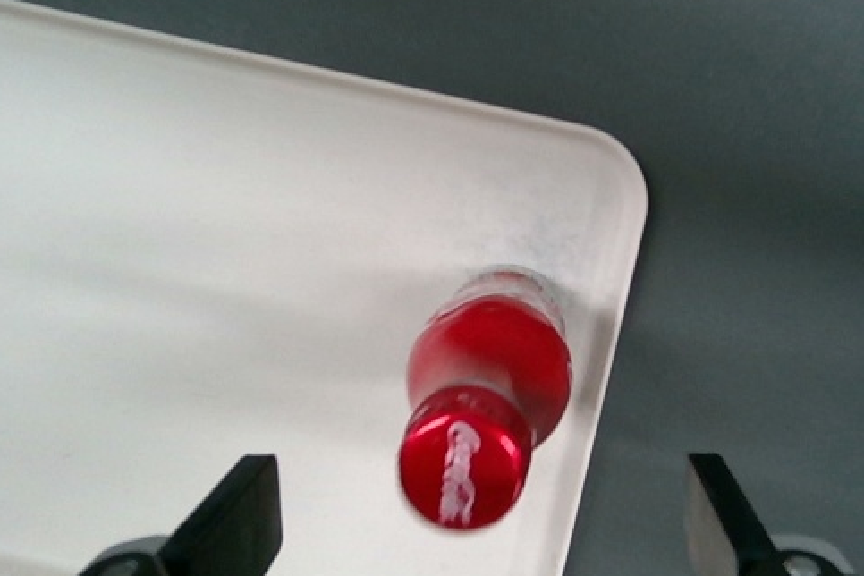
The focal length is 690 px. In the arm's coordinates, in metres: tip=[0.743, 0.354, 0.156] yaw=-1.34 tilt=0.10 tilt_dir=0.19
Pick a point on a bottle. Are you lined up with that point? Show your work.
Bottle: pixel (483, 423)
Spot straight below the gripper: (475, 468)
Offset right in the picture: about 0.002 m
Offset up in the picture: about 0.014 m
Picture right, in the arm's axes = (cos(yaw), sin(yaw)) = (cos(-1.34), sin(-1.34)) = (0.229, -0.973)
Picture up, in the arm's axes = (-sin(yaw), cos(yaw)) = (0.973, 0.229)
Move = offset right * picture right + offset up * picture up = 0.002 * (0.229, -0.973) + 0.014 * (0.973, 0.229) = (0.014, 0.001) m
Target = tip + move = (0.743, 0.354) + (0.014, 0.001) = (0.757, 0.355) m
Length of the move = sqrt(0.014^2 + 0.001^2) = 0.014 m
Lined up (within 0.02 m)? 0.014 < 0.02, so yes
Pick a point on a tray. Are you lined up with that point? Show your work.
Tray: pixel (201, 244)
Spot straight below the gripper: (475, 468)
Offset right in the picture: about -0.140 m
Offset up in the picture: about 0.047 m
Picture right, in the arm's axes = (cos(yaw), sin(yaw)) = (cos(-1.34), sin(-1.34)) = (0.229, -0.973)
Picture up, in the arm's axes = (-sin(yaw), cos(yaw)) = (0.973, 0.229)
Move = offset right * picture right + offset up * picture up = -0.140 * (0.229, -0.973) + 0.047 * (0.973, 0.229) = (0.014, 0.147) m
Target = tip + move = (0.743, 0.354) + (0.014, 0.147) = (0.757, 0.501) m
Length of the move = sqrt(0.014^2 + 0.147^2) = 0.148 m
Lined up (within 0.02 m)? 0.148 >= 0.02, so no
